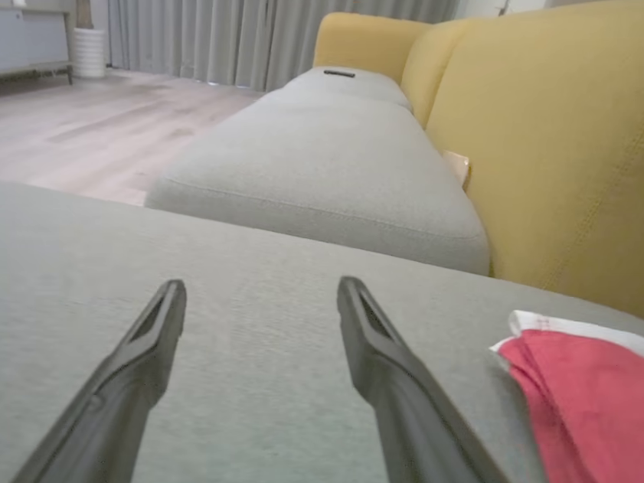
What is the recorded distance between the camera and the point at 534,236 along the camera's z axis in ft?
1.878

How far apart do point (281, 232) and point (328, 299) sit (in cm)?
28.4

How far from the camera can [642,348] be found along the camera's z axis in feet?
0.853

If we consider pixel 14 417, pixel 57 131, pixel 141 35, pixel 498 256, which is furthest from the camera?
pixel 141 35

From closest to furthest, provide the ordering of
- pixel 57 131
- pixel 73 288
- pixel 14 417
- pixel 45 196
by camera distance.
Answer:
pixel 14 417, pixel 73 288, pixel 45 196, pixel 57 131

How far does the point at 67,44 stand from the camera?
2.486 metres

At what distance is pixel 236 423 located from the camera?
187 mm

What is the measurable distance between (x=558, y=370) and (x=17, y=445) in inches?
11.12

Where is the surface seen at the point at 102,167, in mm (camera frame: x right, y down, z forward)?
(-875, -303, 1397)

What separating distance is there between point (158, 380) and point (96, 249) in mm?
263

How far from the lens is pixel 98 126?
184.8 cm

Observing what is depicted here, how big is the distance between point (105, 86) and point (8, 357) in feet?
10.866

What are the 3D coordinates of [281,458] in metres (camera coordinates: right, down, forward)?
(-0.019, 0.106, 0.177)

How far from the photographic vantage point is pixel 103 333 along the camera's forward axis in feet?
0.700

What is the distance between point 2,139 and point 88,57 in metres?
1.798

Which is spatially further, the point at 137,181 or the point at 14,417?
the point at 137,181

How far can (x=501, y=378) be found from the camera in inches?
10.53

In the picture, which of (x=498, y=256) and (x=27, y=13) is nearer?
(x=498, y=256)

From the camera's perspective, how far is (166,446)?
167 mm

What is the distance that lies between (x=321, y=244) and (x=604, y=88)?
1.295 ft

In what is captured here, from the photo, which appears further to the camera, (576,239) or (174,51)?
(174,51)

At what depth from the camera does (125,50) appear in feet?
11.703

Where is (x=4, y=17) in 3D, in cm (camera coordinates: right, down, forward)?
(-183.9, -133.3, 192.7)
